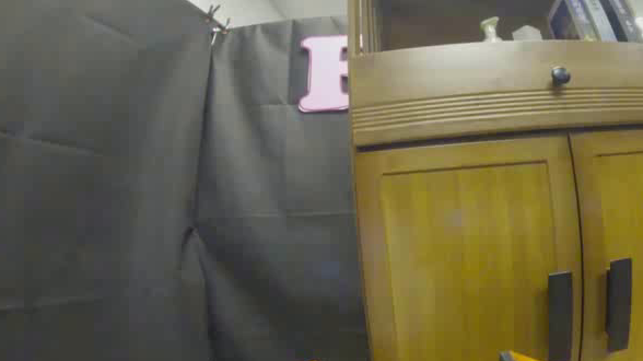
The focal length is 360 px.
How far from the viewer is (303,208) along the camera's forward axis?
2.889ft

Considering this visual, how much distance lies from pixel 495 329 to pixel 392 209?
218 mm

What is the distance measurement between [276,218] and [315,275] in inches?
7.55

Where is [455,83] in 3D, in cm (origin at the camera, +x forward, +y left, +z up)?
(40.7, -16.5, 14.3)

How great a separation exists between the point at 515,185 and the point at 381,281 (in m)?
0.209

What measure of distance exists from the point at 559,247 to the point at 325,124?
66.5cm

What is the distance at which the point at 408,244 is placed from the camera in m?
0.392

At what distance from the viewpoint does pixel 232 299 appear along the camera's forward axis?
2.973 feet

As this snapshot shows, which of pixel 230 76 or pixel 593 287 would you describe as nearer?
pixel 593 287

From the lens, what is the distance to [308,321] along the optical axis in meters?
0.862

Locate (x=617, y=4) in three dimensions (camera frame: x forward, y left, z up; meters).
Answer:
(0.405, -0.529, 0.401)

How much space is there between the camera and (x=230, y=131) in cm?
93.5

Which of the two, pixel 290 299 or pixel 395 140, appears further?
pixel 290 299

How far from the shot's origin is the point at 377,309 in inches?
15.60

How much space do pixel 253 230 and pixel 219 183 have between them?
0.171 meters

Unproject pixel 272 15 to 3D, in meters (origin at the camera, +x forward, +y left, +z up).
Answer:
(1.408, 0.259, 0.824)

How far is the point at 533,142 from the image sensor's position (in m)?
0.361

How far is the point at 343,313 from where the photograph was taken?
84.2 centimetres

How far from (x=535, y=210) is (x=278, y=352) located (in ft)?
2.702

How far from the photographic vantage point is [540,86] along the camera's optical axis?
0.366 m

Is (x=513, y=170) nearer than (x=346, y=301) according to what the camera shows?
Yes
